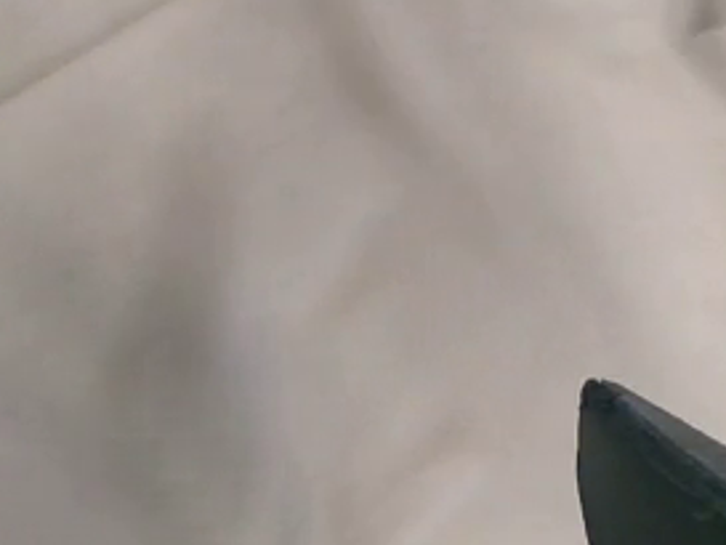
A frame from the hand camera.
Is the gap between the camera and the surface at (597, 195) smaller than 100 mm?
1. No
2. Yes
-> 1
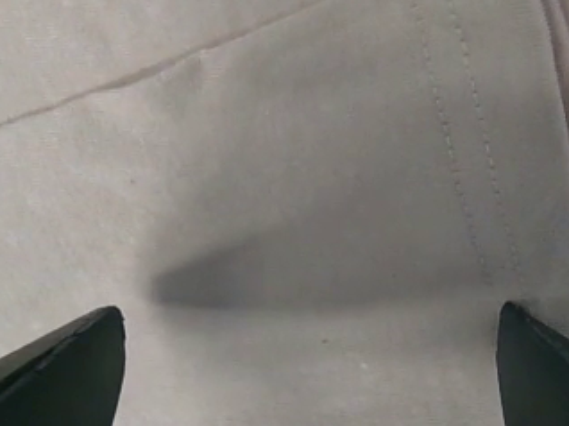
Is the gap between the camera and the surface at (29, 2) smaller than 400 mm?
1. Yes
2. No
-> 1
